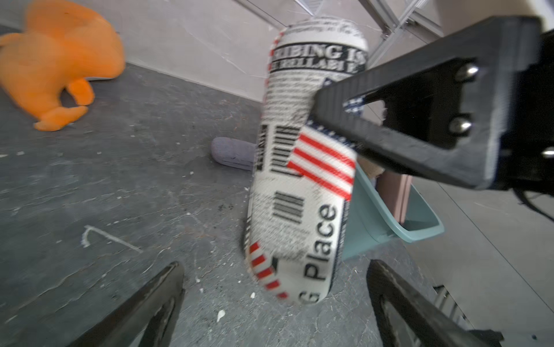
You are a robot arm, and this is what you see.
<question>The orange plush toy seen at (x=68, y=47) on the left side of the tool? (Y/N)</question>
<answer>Y</answer>
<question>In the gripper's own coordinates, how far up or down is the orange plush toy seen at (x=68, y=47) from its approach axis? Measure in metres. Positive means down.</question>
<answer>-0.11</answer>
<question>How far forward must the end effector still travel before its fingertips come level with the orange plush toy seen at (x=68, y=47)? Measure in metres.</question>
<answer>0.29</answer>
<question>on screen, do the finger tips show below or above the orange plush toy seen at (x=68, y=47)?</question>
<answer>below</answer>
